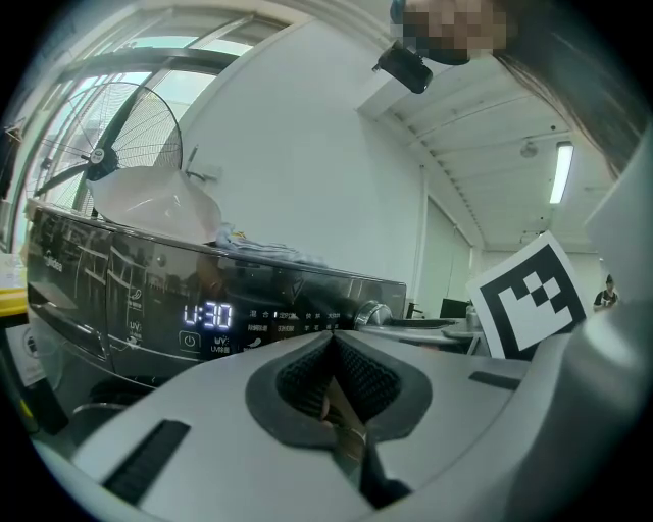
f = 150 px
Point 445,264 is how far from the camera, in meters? 2.640 m
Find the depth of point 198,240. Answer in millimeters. 178 mm
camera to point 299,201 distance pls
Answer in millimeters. 919 mm
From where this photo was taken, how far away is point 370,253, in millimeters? 1271 mm
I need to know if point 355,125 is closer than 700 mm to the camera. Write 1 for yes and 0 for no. 0
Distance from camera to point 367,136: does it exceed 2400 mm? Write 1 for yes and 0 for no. 0
